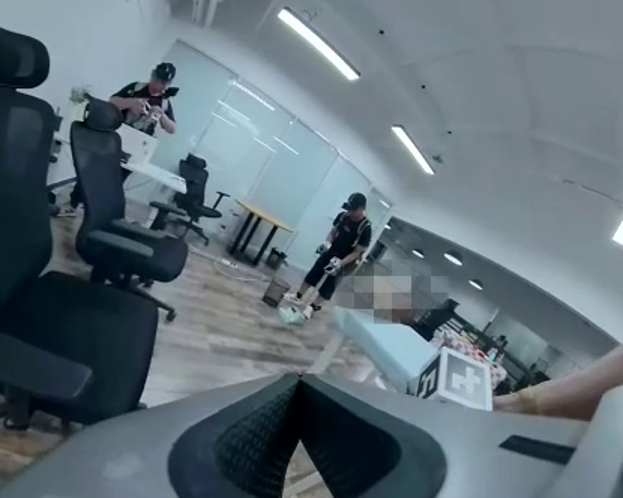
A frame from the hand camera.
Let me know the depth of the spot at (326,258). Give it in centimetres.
Looks like 274.5 centimetres.
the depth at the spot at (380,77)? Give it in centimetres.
Somewhere near 308.7 centimetres.
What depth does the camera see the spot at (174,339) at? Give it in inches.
44.8 inches or so.
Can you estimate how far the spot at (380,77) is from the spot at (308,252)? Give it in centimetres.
The distance is about 332.7 centimetres.
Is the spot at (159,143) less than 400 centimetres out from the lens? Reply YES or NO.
YES
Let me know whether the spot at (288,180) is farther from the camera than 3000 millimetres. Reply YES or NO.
YES
